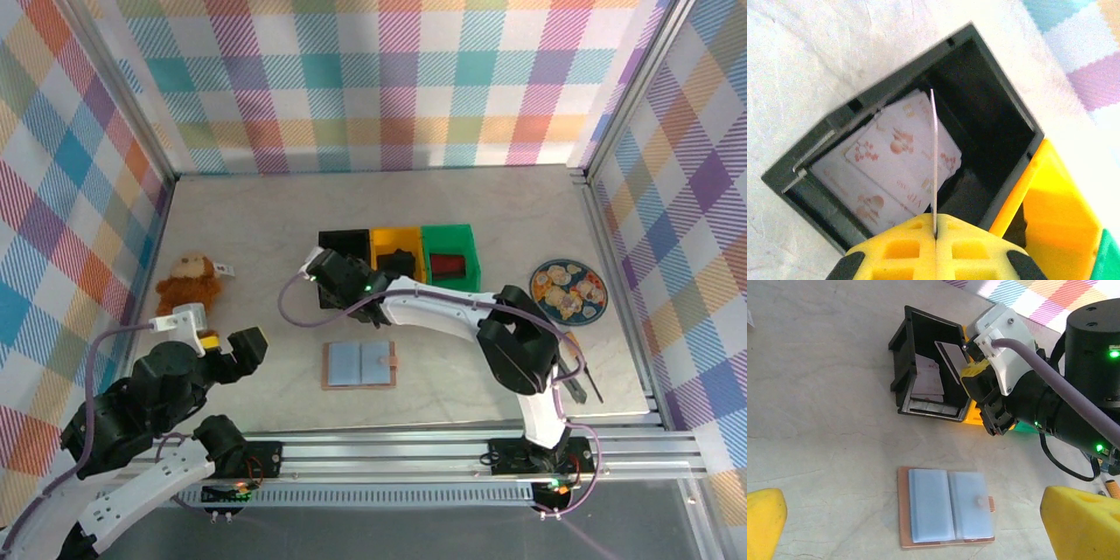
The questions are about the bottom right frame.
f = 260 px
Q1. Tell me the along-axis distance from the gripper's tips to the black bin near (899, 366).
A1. 340 millimetres

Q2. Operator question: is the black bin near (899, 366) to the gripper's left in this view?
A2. yes

